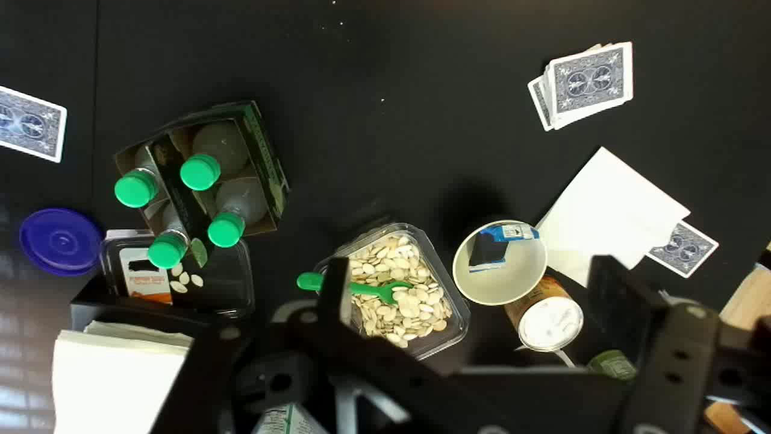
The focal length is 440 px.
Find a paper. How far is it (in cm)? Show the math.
Pixel: (614, 216)
Endpoints: (568, 276), (645, 178)
Apparent size = sqrt((645 - 568)^2 + (276 - 178)^2) = 125 px
True size ≈ 15.8 cm
Distance from the camera = focal length * true size / apparent size = 440 * 15.8 / 125 = 55.6 cm
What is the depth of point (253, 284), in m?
0.580
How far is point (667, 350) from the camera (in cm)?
9.3
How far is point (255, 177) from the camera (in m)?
0.453
